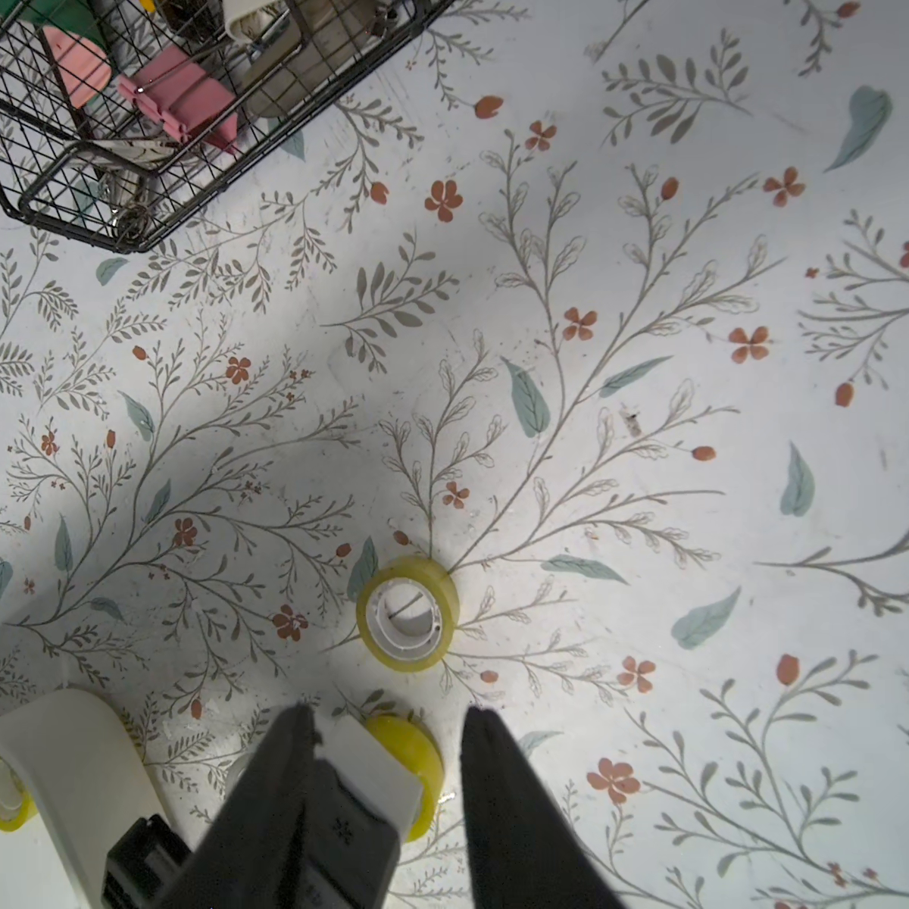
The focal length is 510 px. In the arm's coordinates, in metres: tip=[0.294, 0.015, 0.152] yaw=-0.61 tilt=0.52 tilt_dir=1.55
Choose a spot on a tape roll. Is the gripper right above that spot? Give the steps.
Tape roll: pixel (407, 613)
Spot straight below the gripper: (493, 552)
Gap right in the picture ~ -0.040 m
Gap up in the picture ~ -0.032 m
Picture right, in the arm's axes = (cos(yaw), sin(yaw)) = (cos(-0.61), sin(-0.61)) = (0.820, -0.573)
Picture up, in the arm's axes = (-sin(yaw), cos(yaw)) = (0.573, 0.820)
Move = gap right * picture right + gap up * picture up = -0.040 * (0.820, -0.573) + (-0.032) * (0.573, 0.820) = (-0.051, -0.003) m
Goal = tip + move = (0.294, 0.015) + (-0.051, -0.003) = (0.243, 0.012) m
Length of the move = sqrt((-0.051)**2 + (-0.003)**2) = 0.051 m
Lined up (within 0.02 m)? 0.051 >= 0.02, so no
